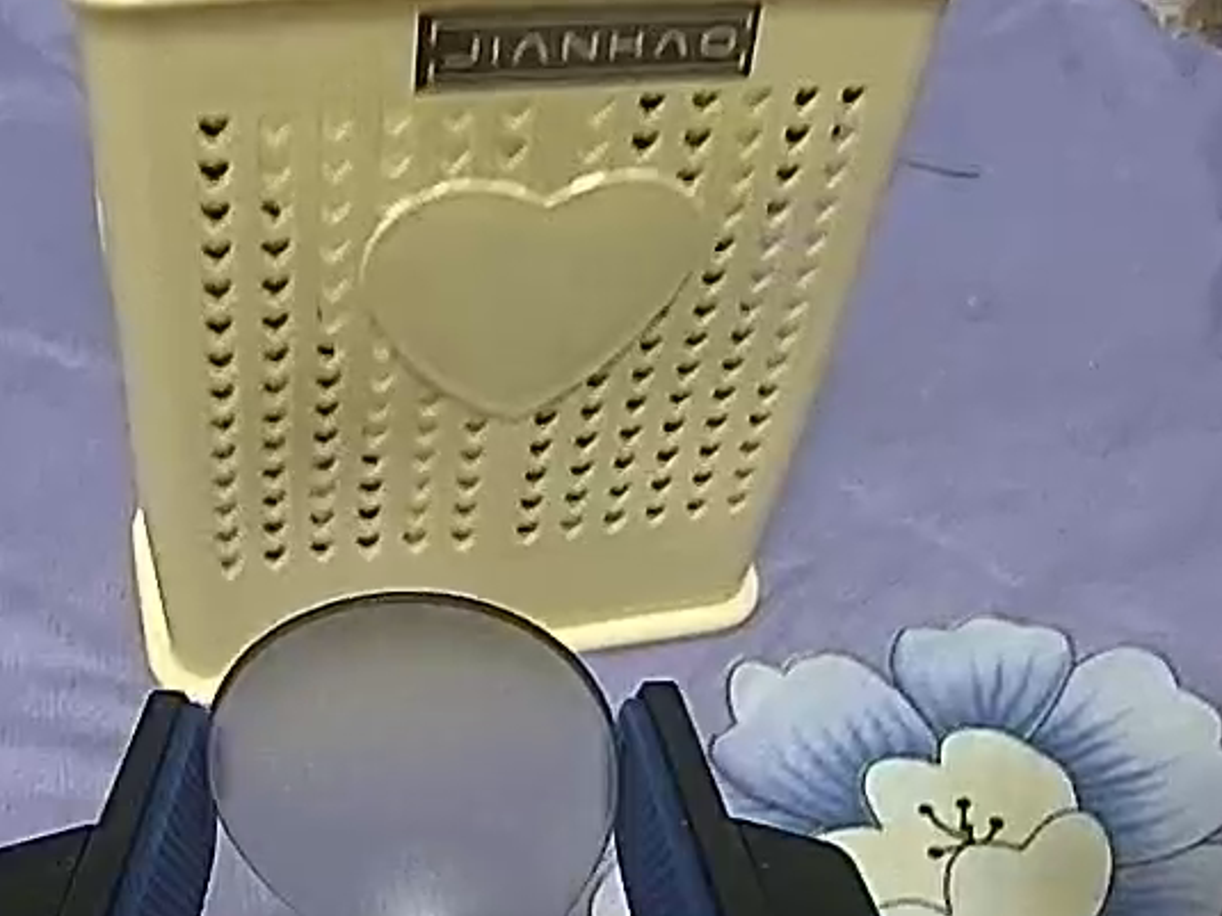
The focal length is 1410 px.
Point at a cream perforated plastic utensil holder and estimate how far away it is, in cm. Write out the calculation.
Location: (480, 243)
Endpoints: (107, 272), (883, 183)
Span in pixels = √((883 - 107)² + (272 - 183)²) = 781 px
True span ≈ 13.1 cm
Depth = focal length × true span / span in pixels = 1410 × 13.1 / 781 = 23.7 cm
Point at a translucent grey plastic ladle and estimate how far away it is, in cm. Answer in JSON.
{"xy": [403, 759], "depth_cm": 12.2}
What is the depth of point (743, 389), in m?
0.26
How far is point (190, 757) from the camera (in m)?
0.11
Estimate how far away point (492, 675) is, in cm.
12.9
